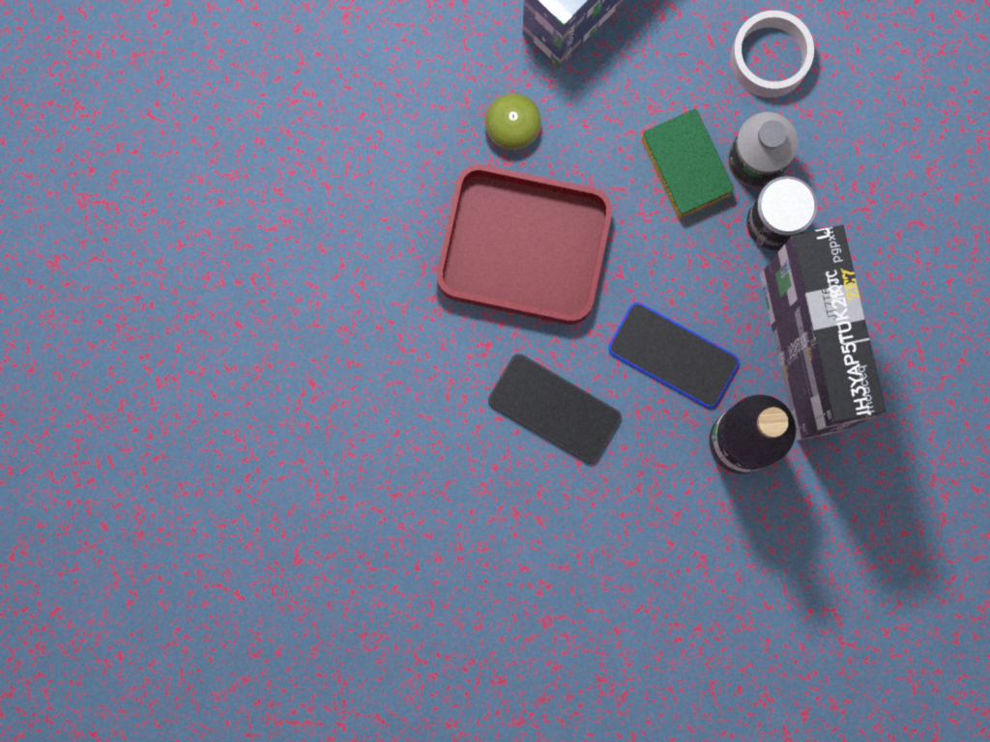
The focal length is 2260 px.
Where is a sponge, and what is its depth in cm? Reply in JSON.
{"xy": [687, 163], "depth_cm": 259.3}
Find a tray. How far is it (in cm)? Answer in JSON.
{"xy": [524, 243], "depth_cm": 261.9}
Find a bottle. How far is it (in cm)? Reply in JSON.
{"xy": [752, 434], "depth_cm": 236.4}
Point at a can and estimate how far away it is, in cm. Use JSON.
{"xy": [781, 212], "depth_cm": 250.2}
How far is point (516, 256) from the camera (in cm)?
261.8
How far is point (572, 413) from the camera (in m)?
2.595
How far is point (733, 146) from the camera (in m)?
2.575
